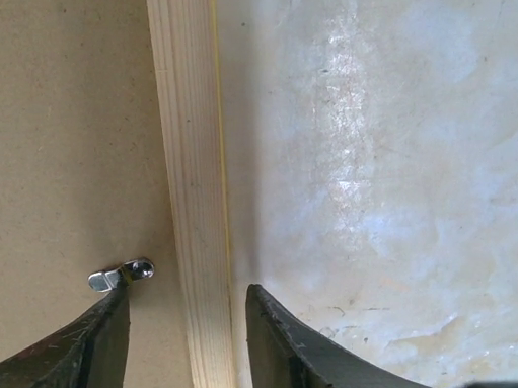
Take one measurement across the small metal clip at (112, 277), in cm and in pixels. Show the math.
Actual span ~ 2.4 cm
Edges: (90, 285), (153, 264)
Apparent span = sqrt((153 - 90)**2 + (285 - 264)**2) = 66 px
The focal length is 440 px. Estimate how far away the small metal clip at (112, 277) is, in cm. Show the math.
Depth = focal length * actual span / apparent span = 440 * 2.4 / 66 = 16.0 cm
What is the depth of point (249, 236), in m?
0.149
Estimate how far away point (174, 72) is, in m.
0.123
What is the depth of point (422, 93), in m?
0.124
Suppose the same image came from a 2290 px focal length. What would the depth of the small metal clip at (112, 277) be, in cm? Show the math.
Depth = focal length * actual span / apparent span = 2290 * 2.4 / 66 = 83.3 cm
